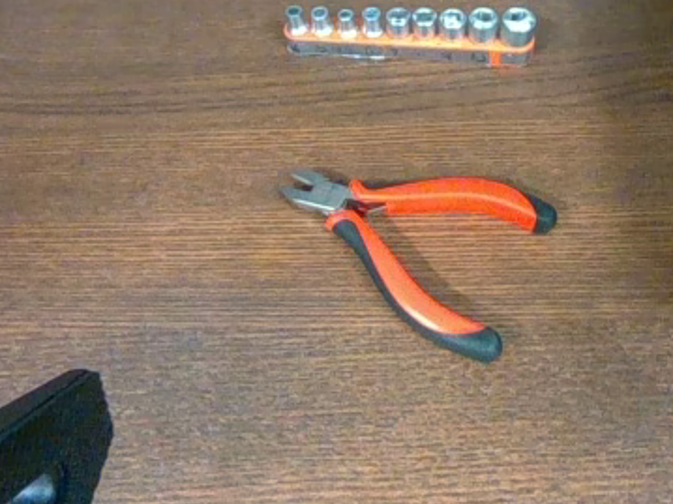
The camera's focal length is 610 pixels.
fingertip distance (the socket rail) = 8.7 inches.
